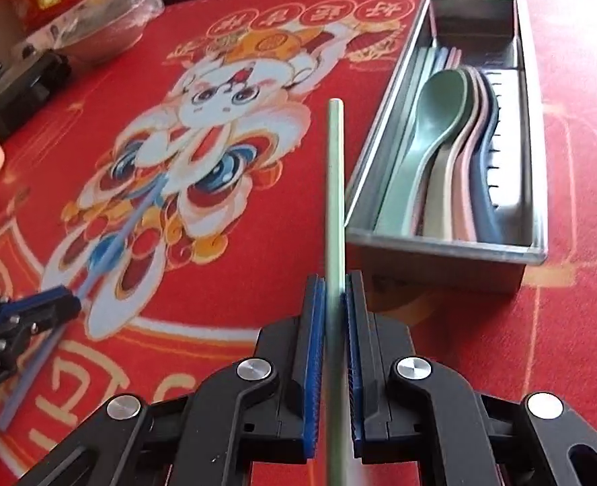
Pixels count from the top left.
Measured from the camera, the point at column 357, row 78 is 0.34m away.
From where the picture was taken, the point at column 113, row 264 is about 0.28m away.
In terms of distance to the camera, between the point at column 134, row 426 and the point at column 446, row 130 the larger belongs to the point at column 446, row 130.
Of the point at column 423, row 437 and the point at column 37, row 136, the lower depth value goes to the point at column 423, row 437.
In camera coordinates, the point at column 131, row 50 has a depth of 0.58m.
